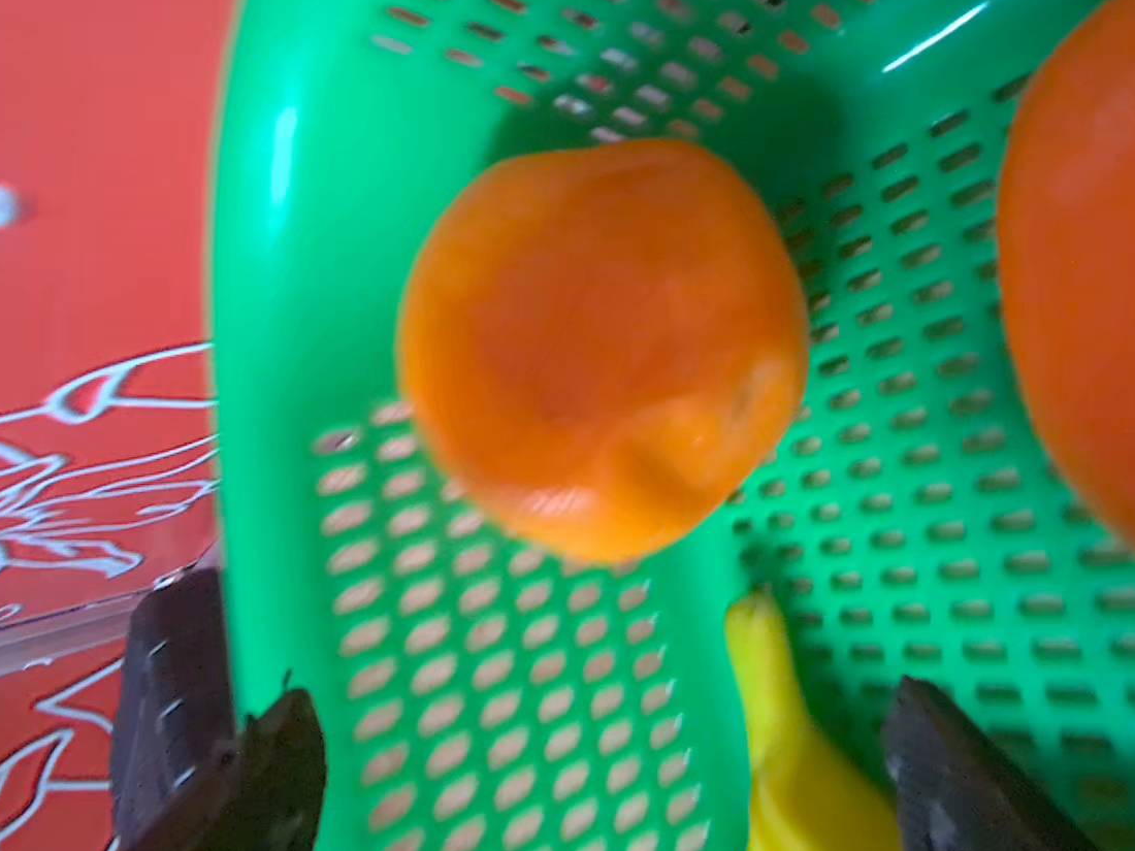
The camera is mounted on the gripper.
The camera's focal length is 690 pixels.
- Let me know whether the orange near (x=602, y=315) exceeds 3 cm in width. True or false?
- true
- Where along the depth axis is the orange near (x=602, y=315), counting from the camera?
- The depth is 11.0 cm.
